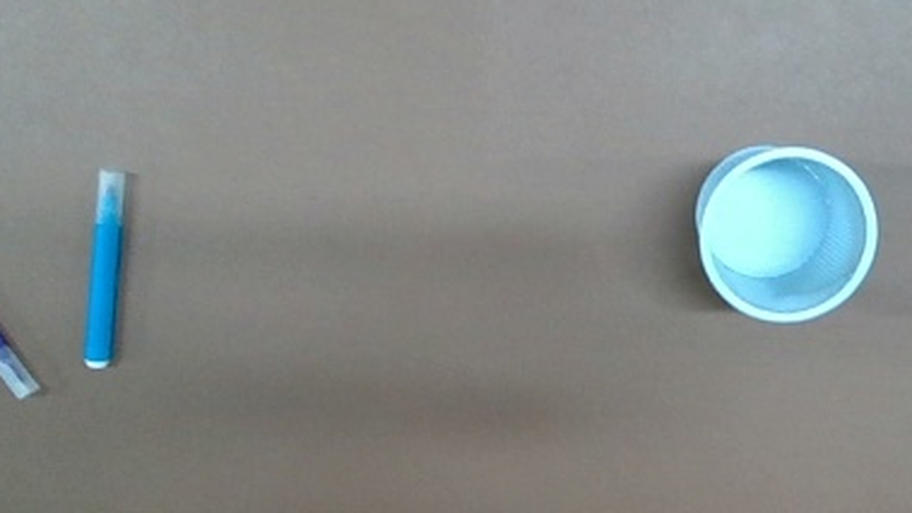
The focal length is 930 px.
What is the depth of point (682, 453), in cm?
61.0
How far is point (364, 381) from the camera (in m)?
0.61
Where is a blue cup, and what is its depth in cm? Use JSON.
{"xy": [785, 213], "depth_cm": 55.9}
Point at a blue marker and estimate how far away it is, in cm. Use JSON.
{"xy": [111, 179], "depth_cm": 58.8}
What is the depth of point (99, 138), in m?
0.58
